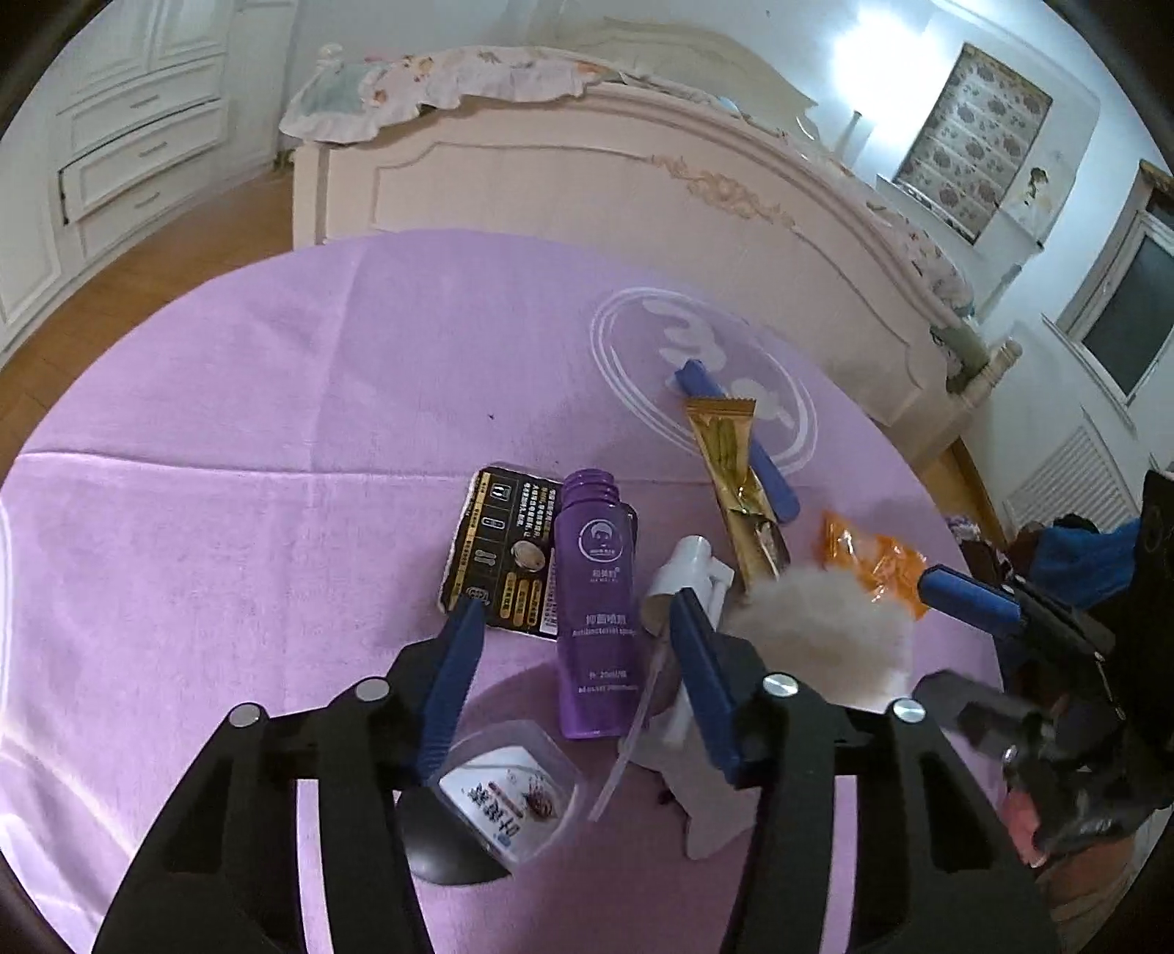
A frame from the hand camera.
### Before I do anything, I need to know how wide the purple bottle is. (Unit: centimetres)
about 2.2 cm

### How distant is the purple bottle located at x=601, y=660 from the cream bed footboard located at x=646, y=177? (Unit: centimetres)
about 94.1 cm

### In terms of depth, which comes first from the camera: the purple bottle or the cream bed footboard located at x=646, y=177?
the purple bottle

